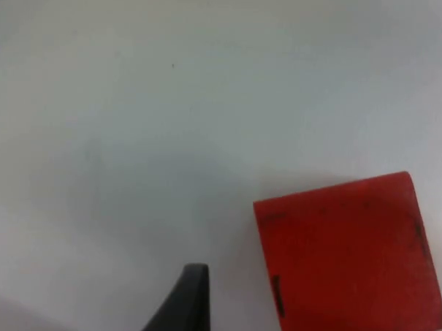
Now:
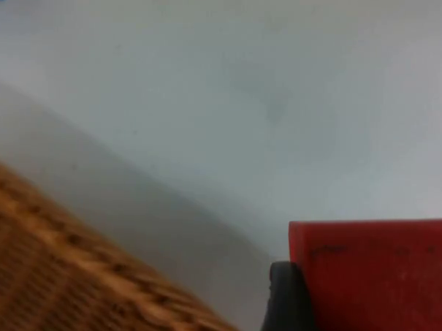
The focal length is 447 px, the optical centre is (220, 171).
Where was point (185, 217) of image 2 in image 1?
[0, 321]
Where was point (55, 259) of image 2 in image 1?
out of view
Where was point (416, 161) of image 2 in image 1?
[288, 174]
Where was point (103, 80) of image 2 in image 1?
out of view
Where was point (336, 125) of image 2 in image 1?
[173, 148]
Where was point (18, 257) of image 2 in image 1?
out of view
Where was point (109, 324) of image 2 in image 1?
out of view
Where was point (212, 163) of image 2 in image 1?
[21, 238]
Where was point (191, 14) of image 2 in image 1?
out of view
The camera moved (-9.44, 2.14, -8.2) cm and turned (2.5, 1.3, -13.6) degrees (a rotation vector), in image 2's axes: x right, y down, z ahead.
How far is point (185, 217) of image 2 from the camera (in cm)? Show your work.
Match in image 1: (0, 321)
Lens distortion: small
Corrected for the turn = (0, 321) rotated by (-2.5, -1.3, 13.6) degrees = (-48, 286)
Disparity in x = -48 - 185 = -233 px
Pixels from centre = -48 - 220 = -268 px
Depth = (focal length · move right - pixels from centre · move ahead) / disparity = (447 · (-9.44) - (-268) · (-8.2)) / (-233) = (-4219.68 - 2197.6) / (-233) = -6417.28 / (-233) = 27.5 cm
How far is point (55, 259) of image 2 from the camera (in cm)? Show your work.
Match in image 1: out of view, so can't triangulate
Estimated depth ≈ 27.0 cm
